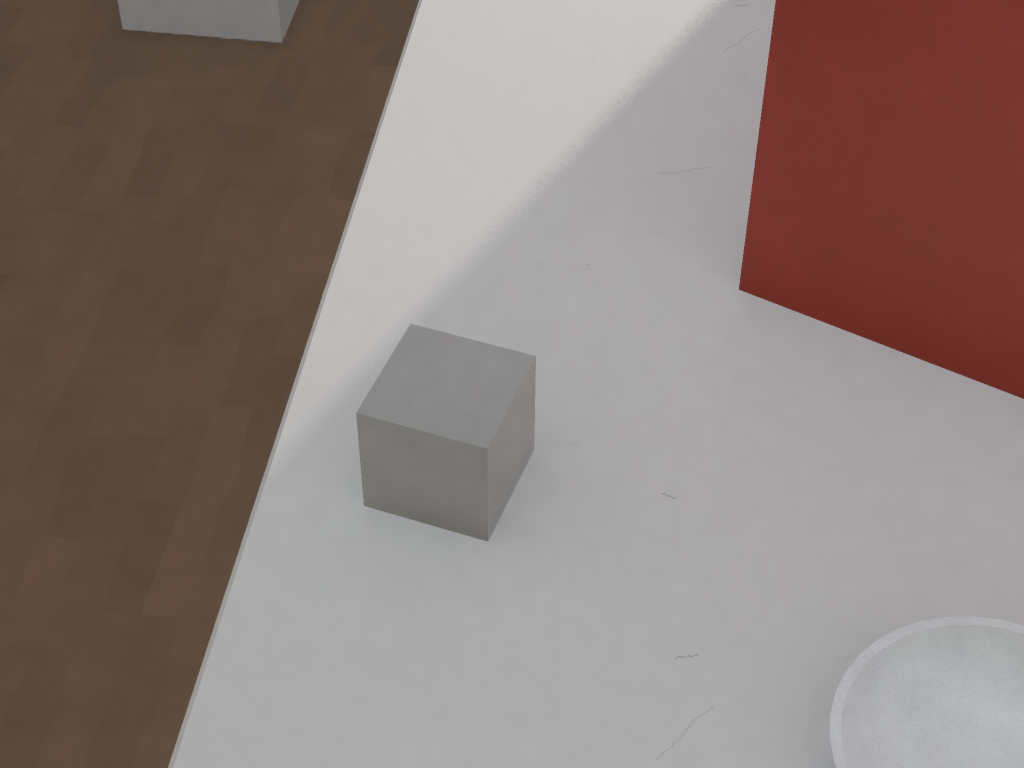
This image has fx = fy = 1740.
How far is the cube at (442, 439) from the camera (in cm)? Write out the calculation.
Real size ≈ 5.9 cm
Edges: (419, 521), (471, 339)
Size in the image = √((471 − 419)² + (521 − 339)²) = 189 px
Depth = focal length × real size / size in the image = 1740 × 5.9 / 189 = 54.3 cm
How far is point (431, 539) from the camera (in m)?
0.542
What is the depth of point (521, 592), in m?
0.528
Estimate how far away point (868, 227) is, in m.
0.578
